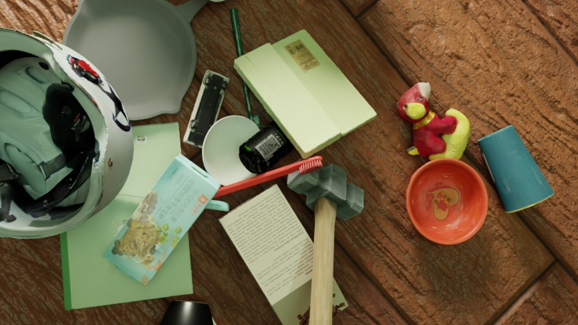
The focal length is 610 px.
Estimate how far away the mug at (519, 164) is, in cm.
95.0
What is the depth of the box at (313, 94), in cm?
89.7
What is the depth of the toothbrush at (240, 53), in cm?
93.1
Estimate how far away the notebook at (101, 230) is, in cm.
88.5
